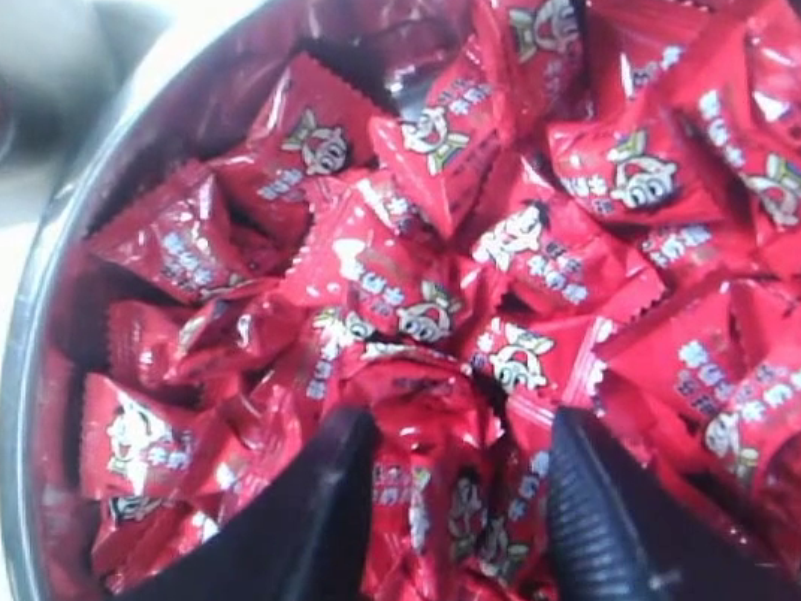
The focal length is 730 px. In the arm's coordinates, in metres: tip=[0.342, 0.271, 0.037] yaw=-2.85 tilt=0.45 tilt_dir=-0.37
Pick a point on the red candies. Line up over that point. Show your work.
Red candies: pixel (440, 301)
Where the gripper would land: (506, 416)
Error right in the image ≈ -0.014 m
Error up in the image ≈ 0.022 m
Image right, in the arm's axes = (cos(yaw), sin(yaw)) = (cos(-2.85), sin(-2.85)) = (-0.958, -0.287)
Image up, in the arm's axes = (-sin(yaw), cos(yaw)) = (0.287, -0.958)
Move = error right × image right + error up × image up = -0.014 × (-0.958, -0.287) + 0.022 × (0.287, -0.958) = (0.020, -0.017) m
Goal = tip + move = (0.342, 0.271) + (0.020, -0.017) = (0.362, 0.254) m
Length of the move = √(0.020² + (-0.017)²) = 0.026 m
Lined up to begin with (within 0.02 m)? 0.026 ≥ 0.02, so no
